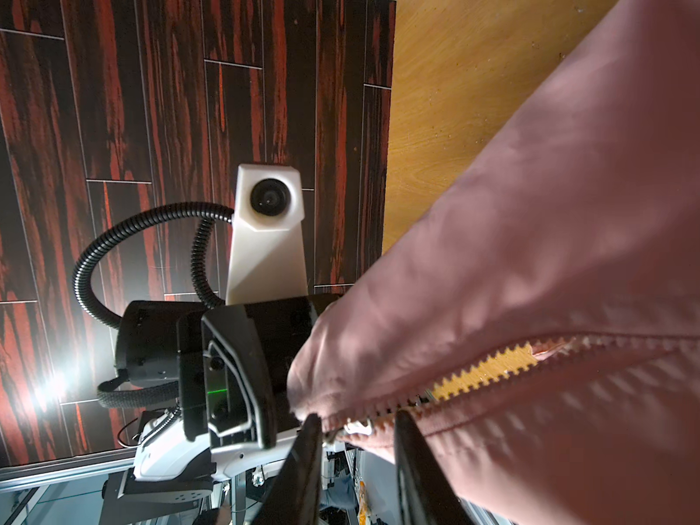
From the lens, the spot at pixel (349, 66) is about 66 cm away.
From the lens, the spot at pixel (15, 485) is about 65 cm away.
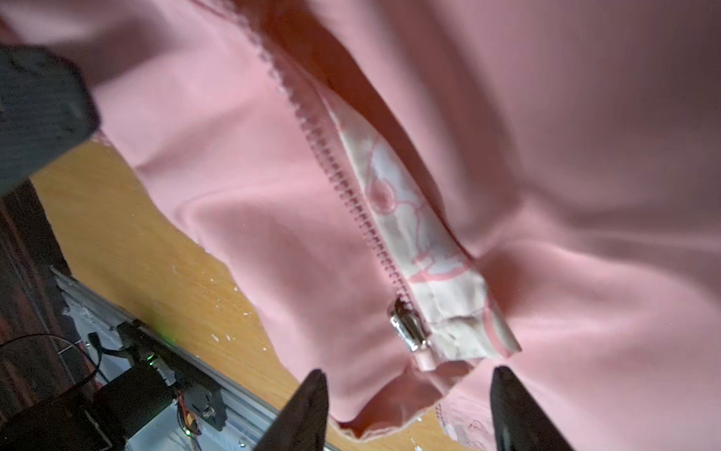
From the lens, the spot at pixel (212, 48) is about 8 cm away.
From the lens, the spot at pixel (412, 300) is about 13 cm away.
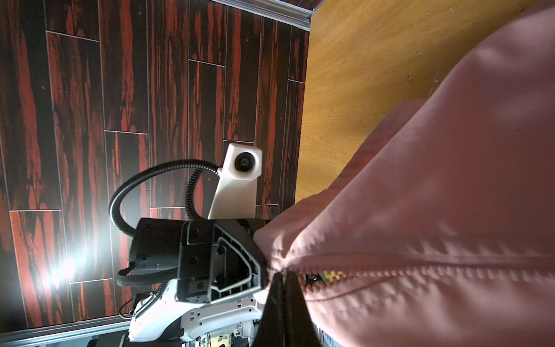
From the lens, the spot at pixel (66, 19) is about 51 cm away.
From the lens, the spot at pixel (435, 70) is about 27 cm away.
